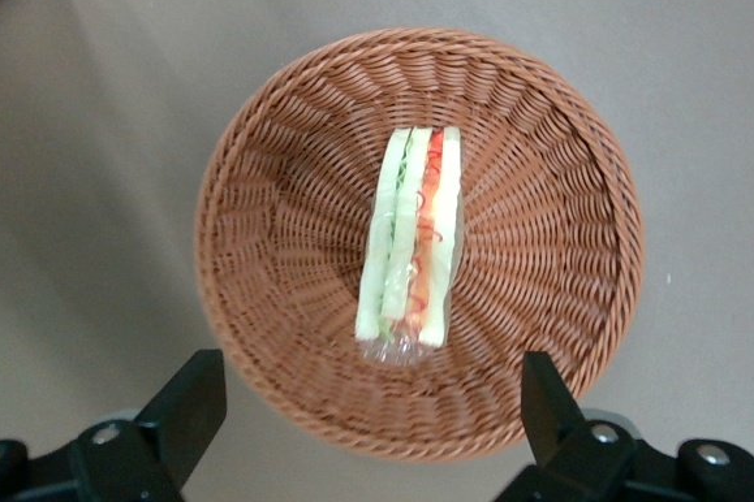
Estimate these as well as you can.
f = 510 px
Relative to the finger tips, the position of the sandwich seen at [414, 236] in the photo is higher.
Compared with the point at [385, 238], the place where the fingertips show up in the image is lower.
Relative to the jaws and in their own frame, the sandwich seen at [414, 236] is 0.5 inches right, 0.4 inches up and 4.9 inches forward.
